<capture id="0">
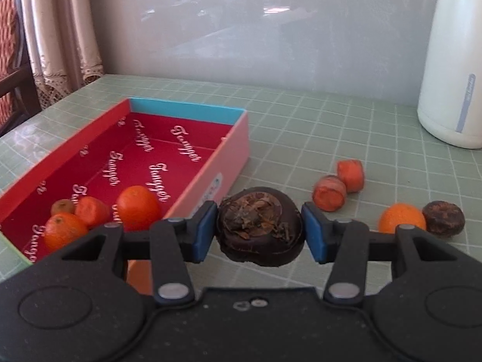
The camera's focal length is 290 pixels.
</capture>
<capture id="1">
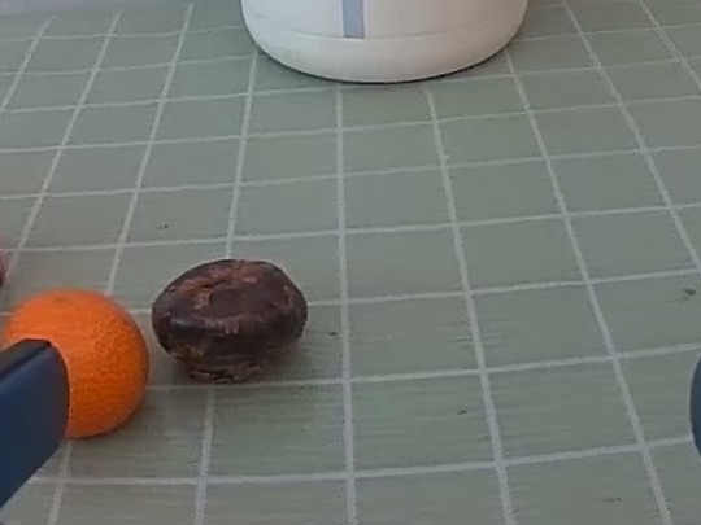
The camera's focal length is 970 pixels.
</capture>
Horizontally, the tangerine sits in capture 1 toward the left.
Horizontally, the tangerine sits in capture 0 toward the right.
